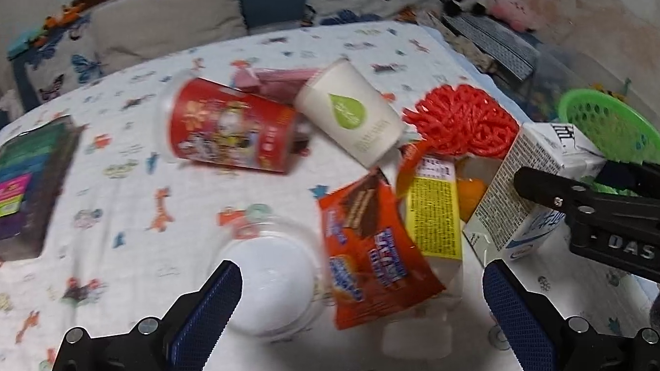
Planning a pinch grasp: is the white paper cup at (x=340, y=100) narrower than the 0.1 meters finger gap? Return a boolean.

True

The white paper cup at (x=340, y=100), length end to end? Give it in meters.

0.084 meters.

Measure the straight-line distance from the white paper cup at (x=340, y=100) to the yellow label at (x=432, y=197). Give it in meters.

0.105 meters.

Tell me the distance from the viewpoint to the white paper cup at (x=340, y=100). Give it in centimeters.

23.3 centimeters.

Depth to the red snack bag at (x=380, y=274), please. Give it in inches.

6.0 inches.

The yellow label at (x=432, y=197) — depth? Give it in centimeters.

19.2 centimeters.

